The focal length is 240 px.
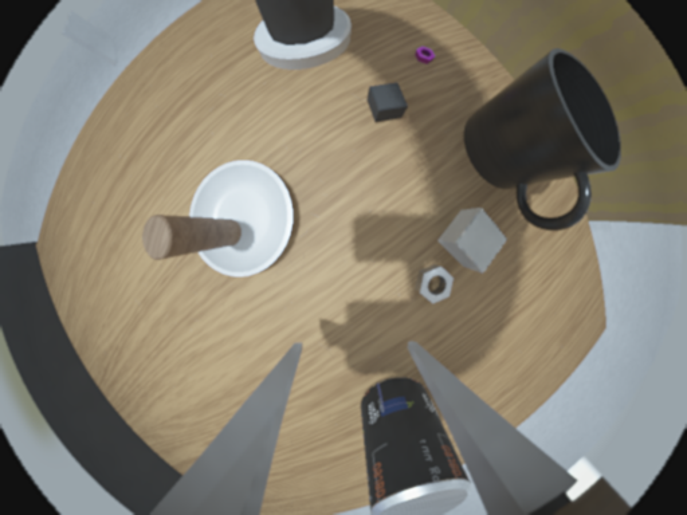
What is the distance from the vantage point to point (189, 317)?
19.0 cm

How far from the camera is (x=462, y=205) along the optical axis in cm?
17.9

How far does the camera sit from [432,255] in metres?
0.184

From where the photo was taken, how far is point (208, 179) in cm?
15.9

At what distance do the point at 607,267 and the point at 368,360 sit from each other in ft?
5.974

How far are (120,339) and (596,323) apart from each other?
66.3 centimetres

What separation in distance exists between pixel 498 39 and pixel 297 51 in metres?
0.561

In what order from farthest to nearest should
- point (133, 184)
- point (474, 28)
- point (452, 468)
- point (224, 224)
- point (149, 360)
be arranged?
point (474, 28) > point (149, 360) > point (133, 184) > point (224, 224) > point (452, 468)

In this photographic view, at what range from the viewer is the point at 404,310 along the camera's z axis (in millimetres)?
189

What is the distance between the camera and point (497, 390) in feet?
0.666

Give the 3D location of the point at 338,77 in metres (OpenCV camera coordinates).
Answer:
(-0.004, -0.156, 0.165)

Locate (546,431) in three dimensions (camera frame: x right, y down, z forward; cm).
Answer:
(161.4, 138.0, 101.2)

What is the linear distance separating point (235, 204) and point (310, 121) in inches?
3.58

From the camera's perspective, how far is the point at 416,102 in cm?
16.8

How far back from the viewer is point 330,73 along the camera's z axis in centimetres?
16.4

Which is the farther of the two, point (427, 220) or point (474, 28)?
point (474, 28)

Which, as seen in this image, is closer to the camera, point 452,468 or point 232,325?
point 452,468
